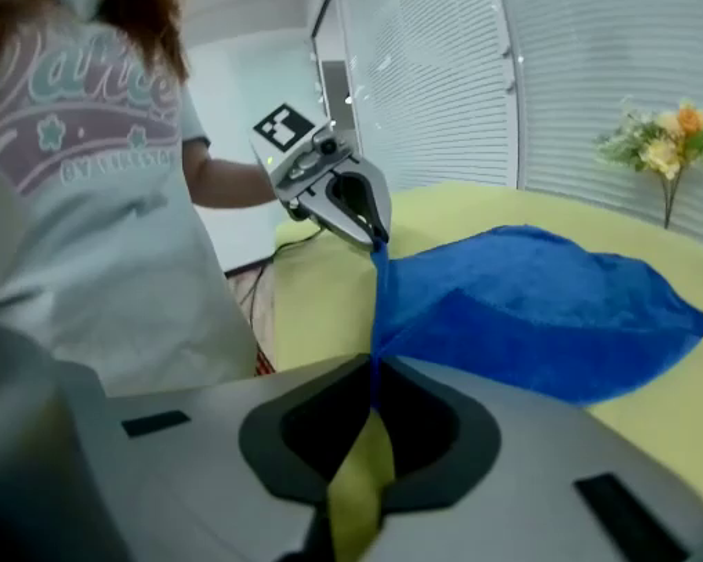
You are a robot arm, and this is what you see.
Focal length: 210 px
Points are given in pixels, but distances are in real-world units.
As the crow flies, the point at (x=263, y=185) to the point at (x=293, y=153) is 6.0 inches.
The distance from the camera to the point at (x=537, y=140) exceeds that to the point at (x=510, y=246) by 4.2 inches.
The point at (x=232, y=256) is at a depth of 82.3 inches.
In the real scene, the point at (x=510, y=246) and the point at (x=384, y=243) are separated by 6.1 inches, point to point.
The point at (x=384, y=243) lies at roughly 7.8 inches from the camera.
